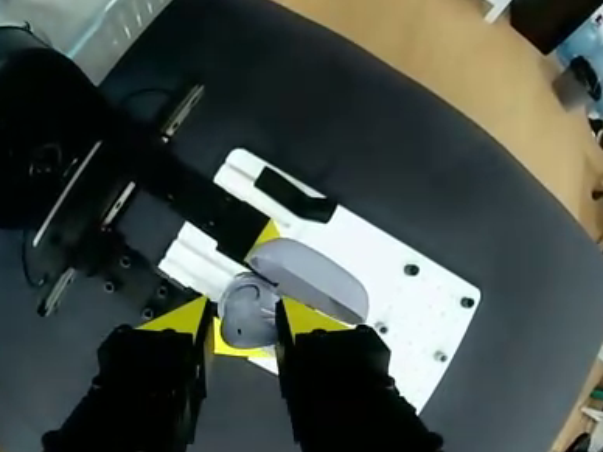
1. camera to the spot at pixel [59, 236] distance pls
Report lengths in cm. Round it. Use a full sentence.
The distance between the lens and the spot at pixel [59, 236] is 11 centimeters.
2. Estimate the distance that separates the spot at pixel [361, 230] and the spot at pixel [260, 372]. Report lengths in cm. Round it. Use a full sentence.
Measured in 3D, the distance from the spot at pixel [361, 230] to the spot at pixel [260, 372] is 16 centimeters.
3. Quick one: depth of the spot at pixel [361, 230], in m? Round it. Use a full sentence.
The camera is separated from the spot at pixel [361, 230] by 0.30 meters.
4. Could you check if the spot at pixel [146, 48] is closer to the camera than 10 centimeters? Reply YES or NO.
NO
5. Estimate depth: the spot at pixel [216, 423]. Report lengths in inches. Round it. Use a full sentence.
Measured from the camera, the spot at pixel [216, 423] is 10 inches away.
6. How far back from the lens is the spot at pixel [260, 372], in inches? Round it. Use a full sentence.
The spot at pixel [260, 372] is at a depth of 11 inches.
